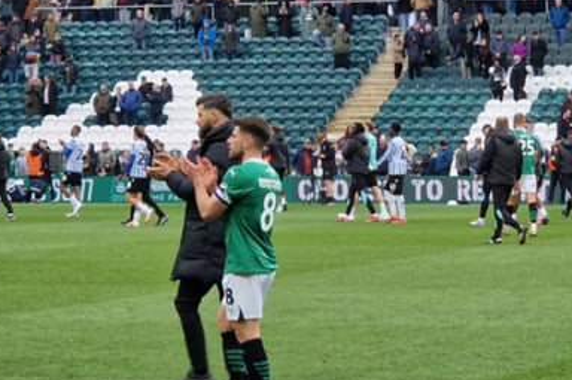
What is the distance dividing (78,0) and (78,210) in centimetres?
2140

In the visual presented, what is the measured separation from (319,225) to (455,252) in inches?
340

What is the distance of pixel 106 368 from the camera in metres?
13.1

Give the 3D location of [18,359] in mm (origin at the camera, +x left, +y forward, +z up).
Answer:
(1902, 13695, -1211)

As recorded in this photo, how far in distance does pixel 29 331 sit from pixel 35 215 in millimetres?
24114

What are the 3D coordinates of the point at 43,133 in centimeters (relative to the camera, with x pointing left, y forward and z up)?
(672, 5352, 157)

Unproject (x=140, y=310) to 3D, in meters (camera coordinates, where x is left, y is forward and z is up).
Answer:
(1.31, 17.36, -1.09)

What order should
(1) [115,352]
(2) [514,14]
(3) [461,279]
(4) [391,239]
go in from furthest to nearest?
1. (2) [514,14]
2. (4) [391,239]
3. (3) [461,279]
4. (1) [115,352]

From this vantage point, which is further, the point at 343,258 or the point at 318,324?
the point at 343,258

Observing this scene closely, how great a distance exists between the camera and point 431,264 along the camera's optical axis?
23.0 m

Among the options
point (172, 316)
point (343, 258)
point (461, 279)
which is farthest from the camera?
point (343, 258)

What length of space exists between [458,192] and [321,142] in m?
4.20

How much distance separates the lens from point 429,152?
46.6 m

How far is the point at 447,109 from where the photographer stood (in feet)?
165

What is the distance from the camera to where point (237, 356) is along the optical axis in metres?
11.3

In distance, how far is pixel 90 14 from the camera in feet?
196

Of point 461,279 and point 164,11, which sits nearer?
point 461,279

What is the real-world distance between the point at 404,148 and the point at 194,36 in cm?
2012

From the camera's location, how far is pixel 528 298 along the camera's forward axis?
59.0ft

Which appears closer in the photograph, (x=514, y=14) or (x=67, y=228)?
(x=67, y=228)

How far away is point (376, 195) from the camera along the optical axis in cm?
3543

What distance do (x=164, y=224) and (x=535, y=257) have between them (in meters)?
11.8

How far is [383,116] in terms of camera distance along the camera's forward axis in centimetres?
5031
